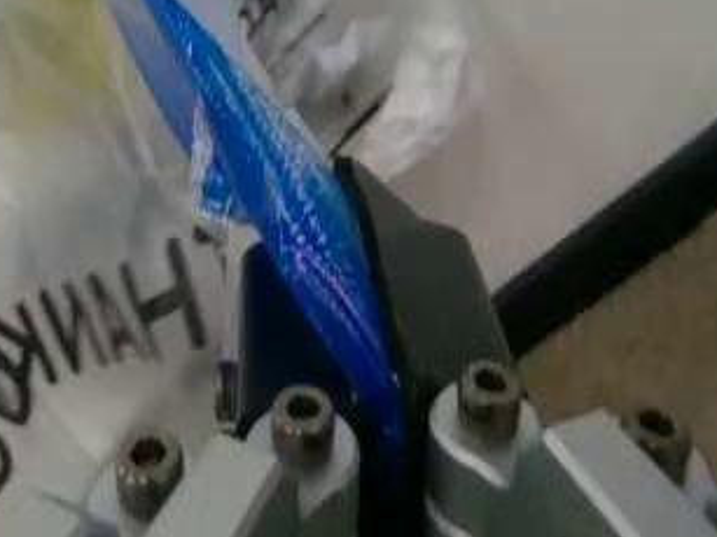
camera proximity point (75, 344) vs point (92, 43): Point (92, 43)
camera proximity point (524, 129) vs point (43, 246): Point (43, 246)
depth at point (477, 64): 0.433 meters
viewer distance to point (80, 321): 0.442 meters
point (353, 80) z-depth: 0.418 meters
